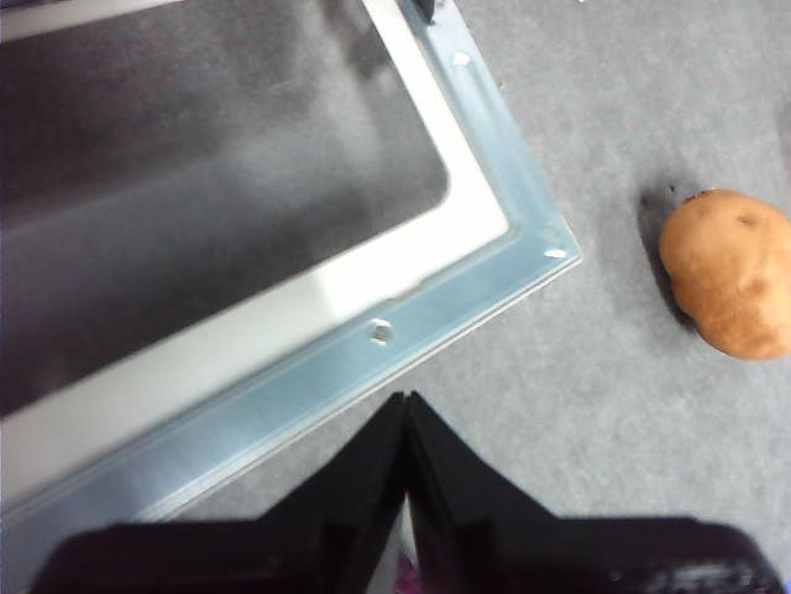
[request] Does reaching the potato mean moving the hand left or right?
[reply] right
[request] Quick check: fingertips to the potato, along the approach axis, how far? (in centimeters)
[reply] approximately 15.9 cm
